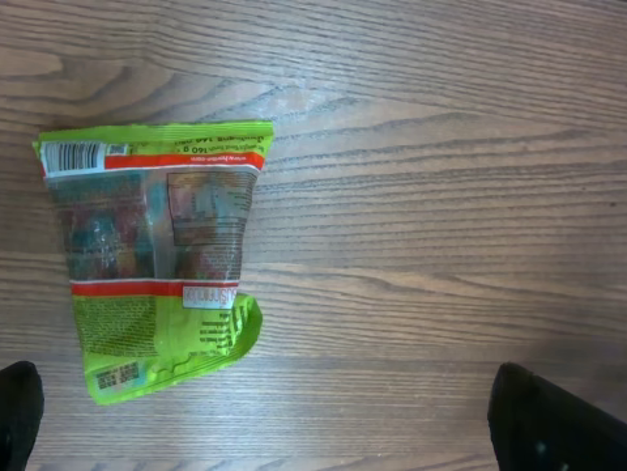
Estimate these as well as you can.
Prompt: For alignment with the green packet @ x=150, y=183, would you move the gripper left or right?
Response: left

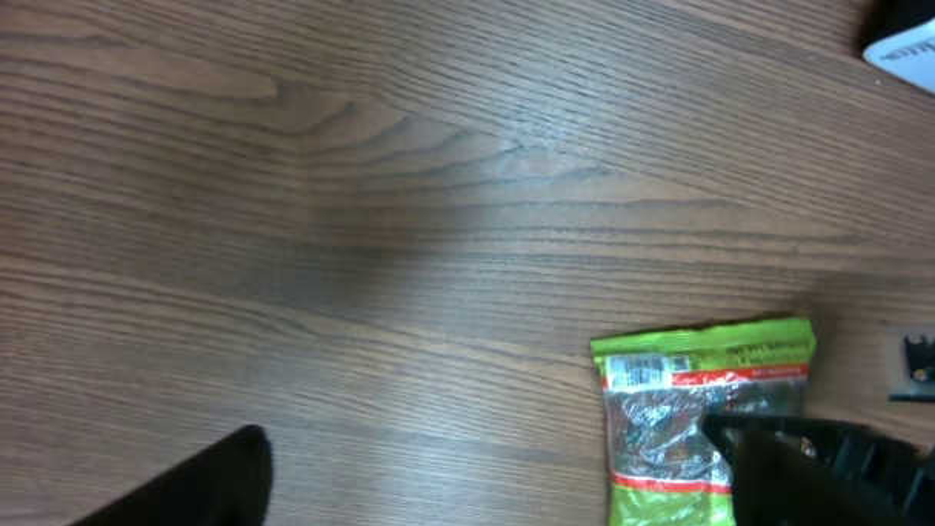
Prompt: For alignment with the green packet @ x=678, y=374, would you move the gripper left or right?
Response: right

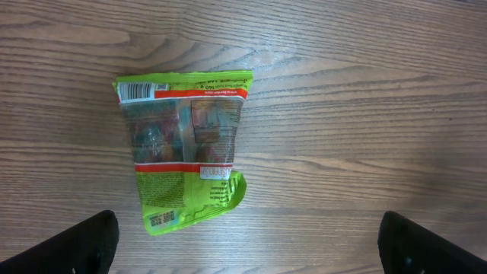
Prompt: For alignment with the green packet @ x=181, y=106, would you move the gripper left or right?
Response: left

